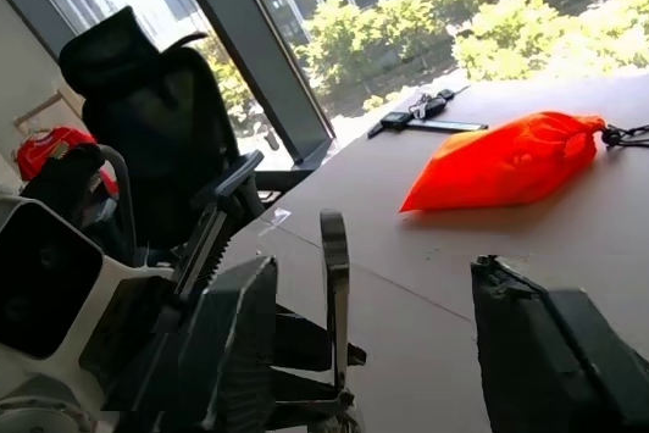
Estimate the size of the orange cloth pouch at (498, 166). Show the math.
Actual size ~ 18.8 cm
Opposite edges: (410, 191), (596, 140)
Size in pixels = sqrt((596 - 410)**2 + (191 - 140)**2) = 193 px
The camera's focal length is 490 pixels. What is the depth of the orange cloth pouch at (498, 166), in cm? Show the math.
Distance = focal length * actual size / size in pixels = 490 * 18.8 / 193 = 47.7 cm
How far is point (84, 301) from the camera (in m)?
0.169
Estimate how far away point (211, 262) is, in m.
0.190
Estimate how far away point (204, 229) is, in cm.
19.1
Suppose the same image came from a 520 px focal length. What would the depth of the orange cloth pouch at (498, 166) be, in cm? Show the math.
Distance = focal length * actual size / size in pixels = 520 * 18.8 / 193 = 50.7 cm
